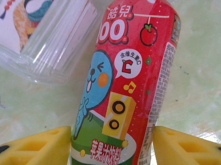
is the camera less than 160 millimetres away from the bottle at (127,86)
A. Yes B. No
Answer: A. Yes
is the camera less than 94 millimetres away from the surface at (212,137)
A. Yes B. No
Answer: B. No
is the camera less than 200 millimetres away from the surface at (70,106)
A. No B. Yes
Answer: B. Yes
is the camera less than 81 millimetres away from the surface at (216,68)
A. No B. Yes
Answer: A. No
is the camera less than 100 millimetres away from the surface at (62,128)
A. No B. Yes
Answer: B. Yes
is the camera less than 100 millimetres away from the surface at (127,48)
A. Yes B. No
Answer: A. Yes
